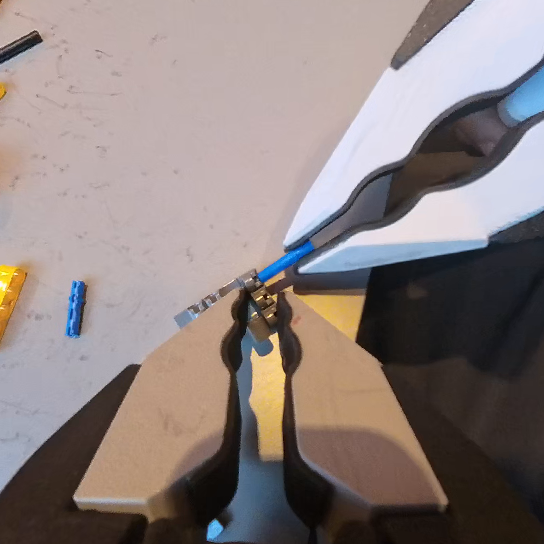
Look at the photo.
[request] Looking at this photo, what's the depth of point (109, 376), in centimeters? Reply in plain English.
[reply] The z-distance from the camera to point (109, 376) is 14.7 cm.
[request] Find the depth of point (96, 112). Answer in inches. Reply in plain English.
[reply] From the viewpoint of this photo, point (96, 112) is 7.9 in away.
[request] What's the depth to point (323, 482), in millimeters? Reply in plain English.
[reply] In camera coordinates, point (323, 482) has a depth of 63 mm.
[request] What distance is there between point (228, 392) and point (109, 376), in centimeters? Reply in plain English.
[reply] A straight line from point (228, 392) to point (109, 376) would be 8.7 cm long.
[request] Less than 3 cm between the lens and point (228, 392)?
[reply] No.
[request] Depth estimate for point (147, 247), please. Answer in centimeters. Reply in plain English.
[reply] The estimated depth of point (147, 247) from the camera is 17.0 cm.
